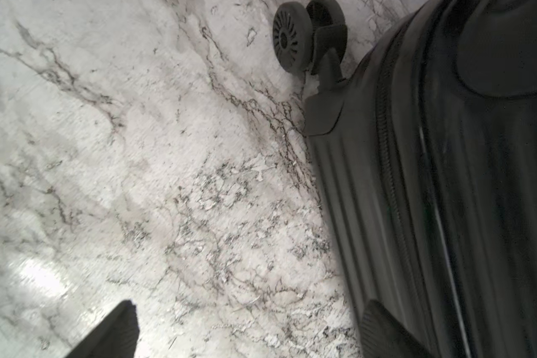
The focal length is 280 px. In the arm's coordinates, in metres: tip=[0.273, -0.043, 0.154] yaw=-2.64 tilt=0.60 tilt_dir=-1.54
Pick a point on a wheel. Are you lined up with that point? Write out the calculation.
Wheel: pixel (292, 28)
Where the gripper would land, going straight down: (191, 230)
Error right in the image ≈ 0.072 m
Error up in the image ≈ 0.151 m
Image right, in the arm's axes = (cos(yaw), sin(yaw)) = (cos(-2.64), sin(-2.64)) = (-0.877, -0.481)
Image up, in the arm's axes = (-sin(yaw), cos(yaw)) = (0.481, -0.877)
Move = error right × image right + error up × image up = 0.072 × (-0.877, -0.481) + 0.151 × (0.481, -0.877) = (0.009, -0.167) m
Target = tip + move = (0.273, -0.043) + (0.009, -0.167) = (0.282, -0.210) m
Distance to move = √(0.009² + (-0.167)²) = 0.167 m
Lined up (within 0.02 m)? 0.167 ≥ 0.02, so no
